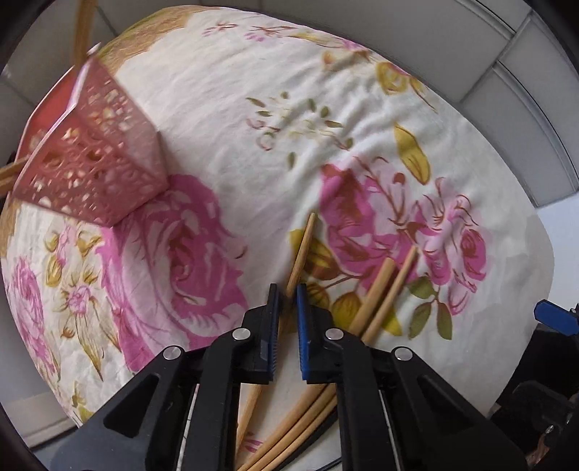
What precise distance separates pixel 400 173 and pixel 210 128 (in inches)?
5.55

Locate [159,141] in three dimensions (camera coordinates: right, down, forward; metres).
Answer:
(-0.105, -0.077, 0.147)

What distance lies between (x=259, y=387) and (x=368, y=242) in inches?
4.47

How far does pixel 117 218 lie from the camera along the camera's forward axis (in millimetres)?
131

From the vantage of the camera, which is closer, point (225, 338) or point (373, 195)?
point (225, 338)

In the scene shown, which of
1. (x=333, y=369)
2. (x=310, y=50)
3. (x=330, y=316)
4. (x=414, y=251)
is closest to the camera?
(x=333, y=369)

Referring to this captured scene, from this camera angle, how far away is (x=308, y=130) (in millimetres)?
143

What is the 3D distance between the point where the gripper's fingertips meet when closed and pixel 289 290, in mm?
6

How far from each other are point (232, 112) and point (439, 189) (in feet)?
0.540

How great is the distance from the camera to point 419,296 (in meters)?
0.123

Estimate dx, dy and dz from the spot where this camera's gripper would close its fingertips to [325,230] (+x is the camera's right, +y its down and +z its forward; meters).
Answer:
(0.022, -0.039, 0.001)

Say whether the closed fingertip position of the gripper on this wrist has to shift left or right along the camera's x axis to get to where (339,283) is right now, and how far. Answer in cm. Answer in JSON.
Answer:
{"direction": "right", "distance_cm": 3.0}

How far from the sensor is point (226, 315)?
0.126 meters

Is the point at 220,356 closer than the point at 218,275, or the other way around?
the point at 220,356

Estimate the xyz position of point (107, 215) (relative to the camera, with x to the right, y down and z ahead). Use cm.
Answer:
(-13.2, -1.6, 12.1)

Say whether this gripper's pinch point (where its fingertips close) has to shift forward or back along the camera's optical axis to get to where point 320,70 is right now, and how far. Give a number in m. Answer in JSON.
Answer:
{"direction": "forward", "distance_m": 0.021}

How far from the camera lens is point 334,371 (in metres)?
0.066

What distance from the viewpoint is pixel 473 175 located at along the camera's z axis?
0.435 ft

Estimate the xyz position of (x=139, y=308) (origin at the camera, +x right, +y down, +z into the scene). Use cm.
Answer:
(-10.7, 5.0, 12.7)

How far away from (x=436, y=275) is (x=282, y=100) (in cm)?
16.8

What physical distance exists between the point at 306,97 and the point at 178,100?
113 millimetres

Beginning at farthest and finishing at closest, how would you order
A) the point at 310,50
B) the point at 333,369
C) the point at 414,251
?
the point at 310,50 > the point at 414,251 > the point at 333,369

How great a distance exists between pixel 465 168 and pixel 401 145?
6.4 cm

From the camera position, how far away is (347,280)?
0.127 m

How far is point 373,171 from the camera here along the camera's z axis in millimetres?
136

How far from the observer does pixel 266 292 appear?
128 mm

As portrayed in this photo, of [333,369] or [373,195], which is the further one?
[373,195]
